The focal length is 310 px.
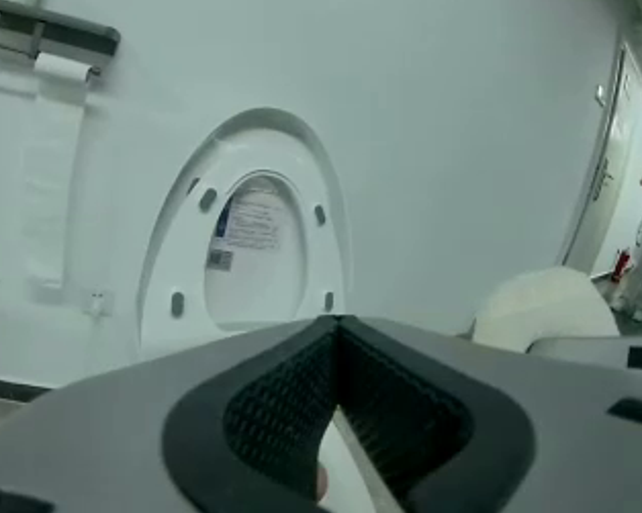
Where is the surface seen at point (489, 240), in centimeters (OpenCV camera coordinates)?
(78.6, -4.8, 134.5)

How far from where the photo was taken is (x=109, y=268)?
68.1cm

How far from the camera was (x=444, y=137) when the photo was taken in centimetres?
94.4

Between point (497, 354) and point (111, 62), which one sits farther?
point (111, 62)

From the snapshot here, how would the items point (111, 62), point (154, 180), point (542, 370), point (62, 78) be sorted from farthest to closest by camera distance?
point (154, 180) > point (111, 62) > point (62, 78) > point (542, 370)

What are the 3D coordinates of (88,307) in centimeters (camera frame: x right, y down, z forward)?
(-58.2, 15.8, 70.2)

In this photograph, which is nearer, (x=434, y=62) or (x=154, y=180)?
(x=154, y=180)

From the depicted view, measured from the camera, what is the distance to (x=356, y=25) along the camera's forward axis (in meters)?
0.641

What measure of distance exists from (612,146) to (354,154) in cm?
242.5

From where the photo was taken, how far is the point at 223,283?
603 millimetres

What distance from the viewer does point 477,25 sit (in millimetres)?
792

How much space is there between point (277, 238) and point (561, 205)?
1.900 metres

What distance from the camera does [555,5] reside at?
0.921 metres

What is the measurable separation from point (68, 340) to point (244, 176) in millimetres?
685

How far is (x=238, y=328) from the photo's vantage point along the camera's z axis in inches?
25.41

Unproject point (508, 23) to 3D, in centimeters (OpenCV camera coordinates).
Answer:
(74.0, -85.9, 84.4)

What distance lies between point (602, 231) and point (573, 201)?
1.062 metres

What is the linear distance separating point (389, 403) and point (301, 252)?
58.8 centimetres

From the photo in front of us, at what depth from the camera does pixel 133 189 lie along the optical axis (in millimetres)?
621

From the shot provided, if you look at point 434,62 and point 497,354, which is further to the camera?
point 434,62

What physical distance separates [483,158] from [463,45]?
45.3cm

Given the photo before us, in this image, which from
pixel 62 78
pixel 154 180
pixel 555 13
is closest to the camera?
pixel 62 78

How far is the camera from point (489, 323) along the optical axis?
165 mm
